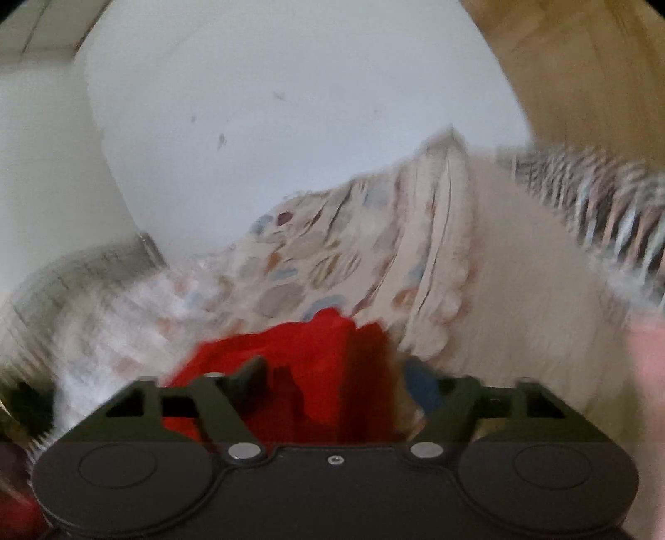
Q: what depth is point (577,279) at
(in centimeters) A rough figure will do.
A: 18 centimeters
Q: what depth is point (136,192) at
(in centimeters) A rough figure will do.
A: 174 centimeters
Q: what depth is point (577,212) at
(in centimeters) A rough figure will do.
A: 31 centimeters
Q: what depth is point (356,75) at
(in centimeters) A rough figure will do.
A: 114 centimeters
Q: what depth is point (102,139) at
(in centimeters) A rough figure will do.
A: 161 centimeters
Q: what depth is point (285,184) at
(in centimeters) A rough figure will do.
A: 147 centimeters
